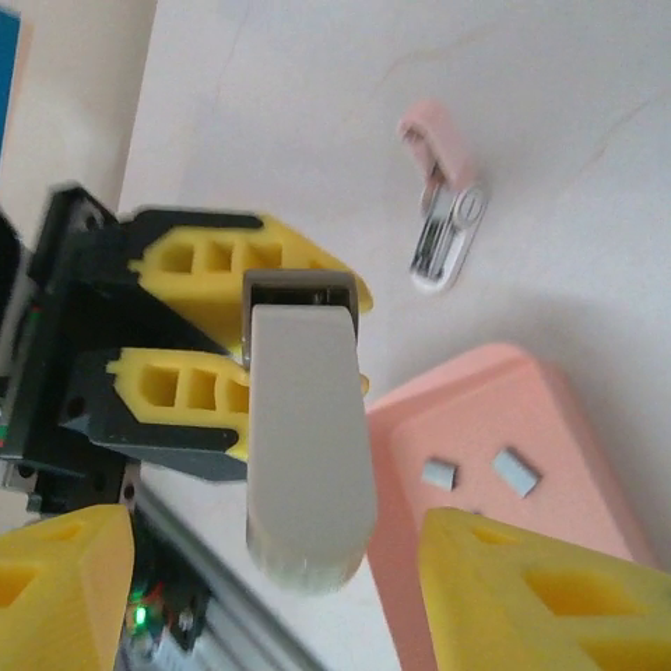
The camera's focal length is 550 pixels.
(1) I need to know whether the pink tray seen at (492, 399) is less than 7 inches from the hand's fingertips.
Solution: Nope.
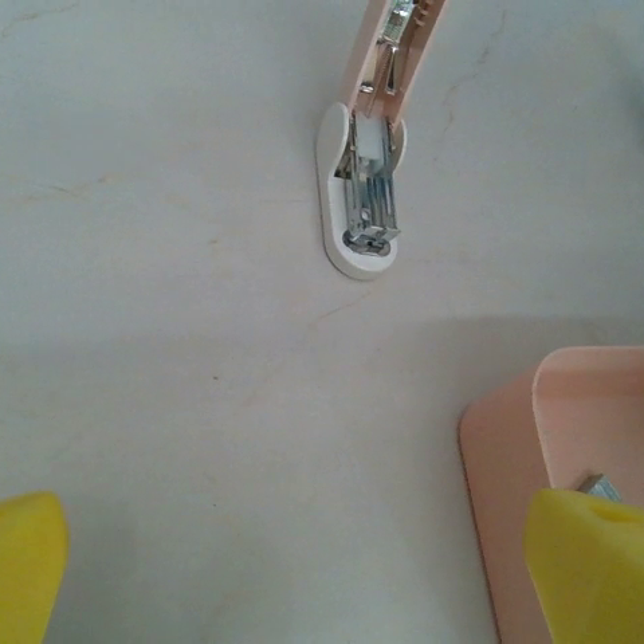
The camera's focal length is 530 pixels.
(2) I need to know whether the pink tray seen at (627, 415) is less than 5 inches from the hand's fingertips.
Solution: Nope.
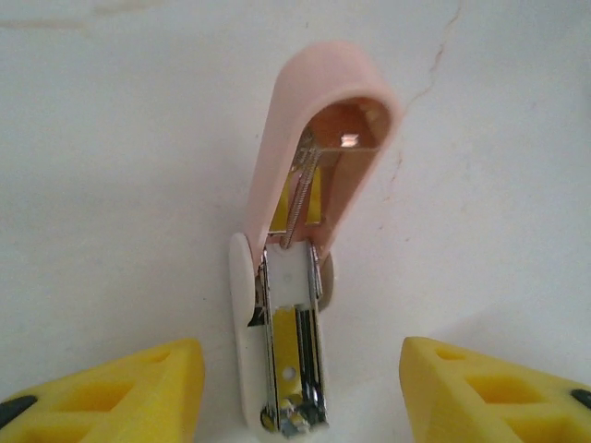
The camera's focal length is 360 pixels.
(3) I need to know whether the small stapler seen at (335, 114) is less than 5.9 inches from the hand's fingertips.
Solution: Yep.
